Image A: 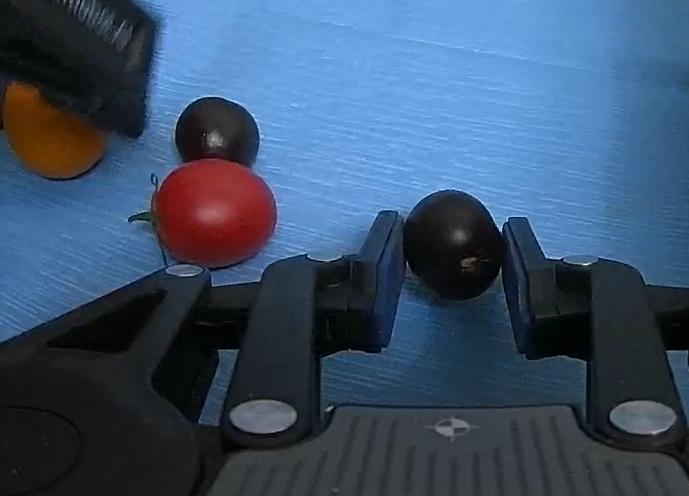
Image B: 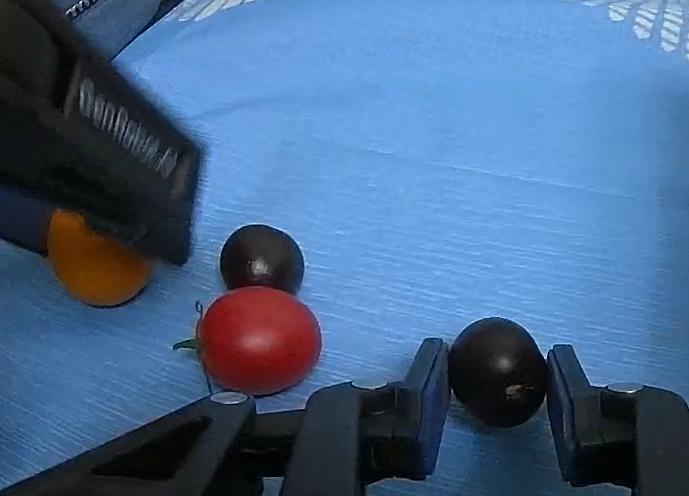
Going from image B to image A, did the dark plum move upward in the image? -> yes
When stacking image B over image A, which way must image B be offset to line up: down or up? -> up
